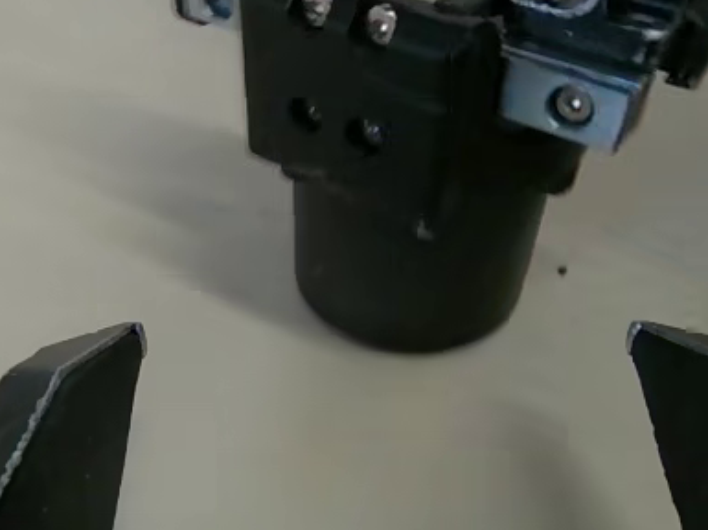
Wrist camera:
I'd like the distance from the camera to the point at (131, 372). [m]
approximately 0.097 metres
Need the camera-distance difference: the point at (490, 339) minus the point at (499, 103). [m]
approximately 0.047 metres
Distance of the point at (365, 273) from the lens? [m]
approximately 0.126 metres
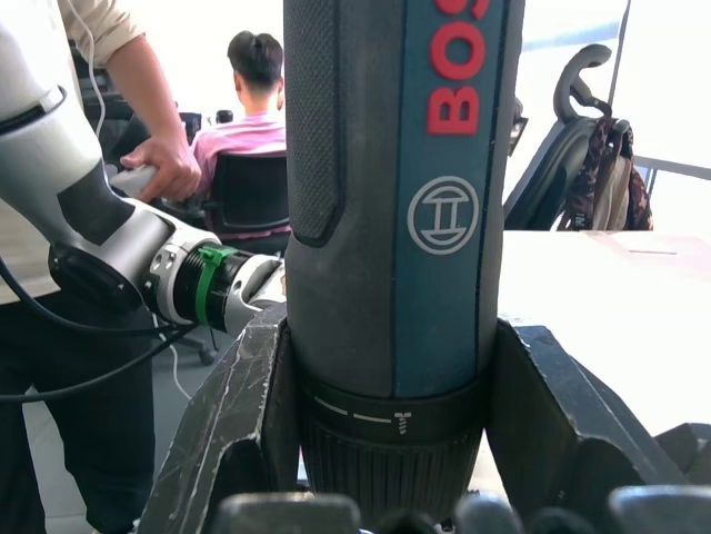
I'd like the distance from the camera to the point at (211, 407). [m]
approximately 0.062 metres
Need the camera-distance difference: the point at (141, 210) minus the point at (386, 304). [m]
approximately 0.228 metres
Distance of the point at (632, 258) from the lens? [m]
approximately 0.568 metres
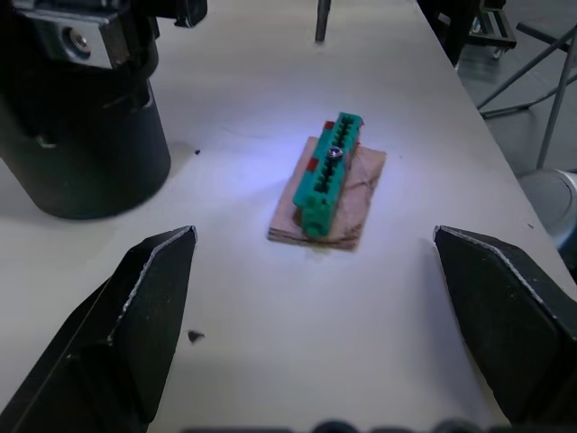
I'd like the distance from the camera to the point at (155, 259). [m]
approximately 0.076 metres
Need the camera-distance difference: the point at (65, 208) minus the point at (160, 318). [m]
approximately 0.028 metres
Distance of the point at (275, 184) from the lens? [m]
approximately 0.126 metres
